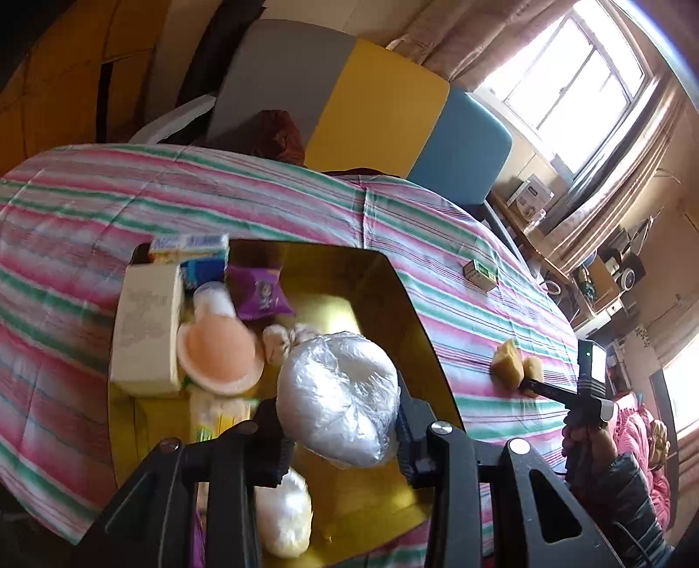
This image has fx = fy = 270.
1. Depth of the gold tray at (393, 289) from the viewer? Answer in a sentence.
That's 29.8cm.
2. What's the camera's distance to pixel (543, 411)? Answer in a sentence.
It's 37.4cm away.
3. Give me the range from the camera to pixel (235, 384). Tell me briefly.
Looks like 18.3cm.
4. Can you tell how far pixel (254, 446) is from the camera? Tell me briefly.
Close to 7.2cm.
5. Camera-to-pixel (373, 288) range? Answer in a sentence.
It's about 32.6cm away.
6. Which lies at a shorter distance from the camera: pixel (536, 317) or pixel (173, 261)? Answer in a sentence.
Pixel (173, 261) is in front.
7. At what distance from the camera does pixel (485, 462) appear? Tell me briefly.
Close to 6.1cm.
